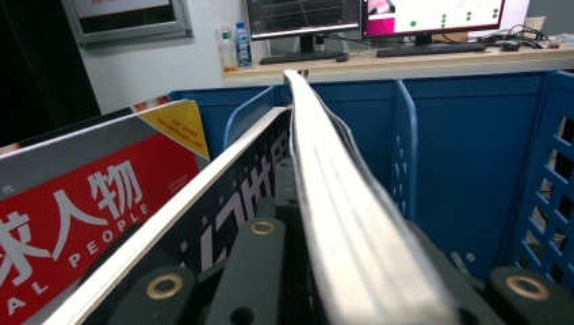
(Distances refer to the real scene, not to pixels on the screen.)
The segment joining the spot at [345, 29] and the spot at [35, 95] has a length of 1.46 meters.
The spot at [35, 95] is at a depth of 1.23 meters.
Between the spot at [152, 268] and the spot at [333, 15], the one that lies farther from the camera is the spot at [333, 15].
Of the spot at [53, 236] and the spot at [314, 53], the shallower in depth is the spot at [53, 236].
